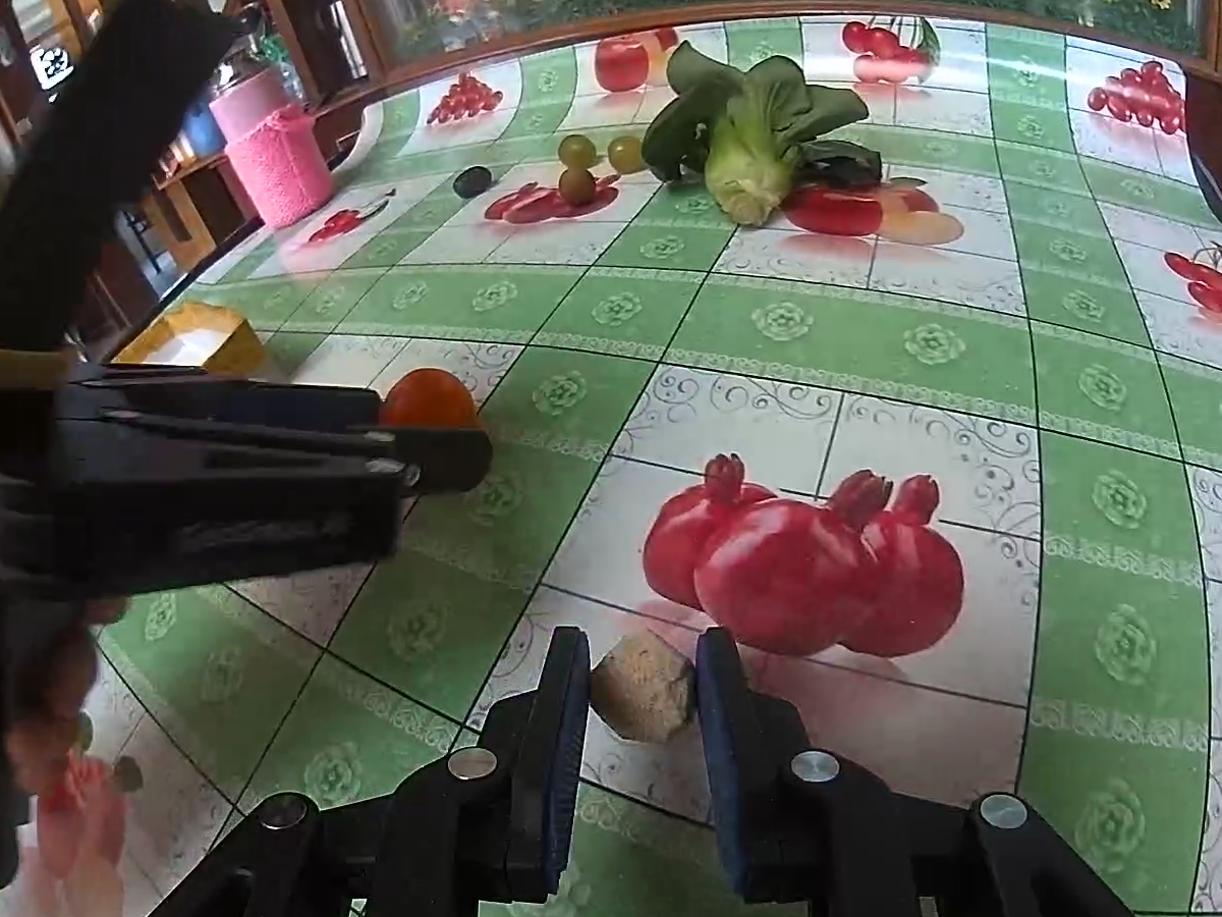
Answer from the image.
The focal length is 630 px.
Query: Do you know how wide the beige fruit chunk at x=643, y=698 is?
a. 1.4 inches
b. 0.8 inches
Result: b.
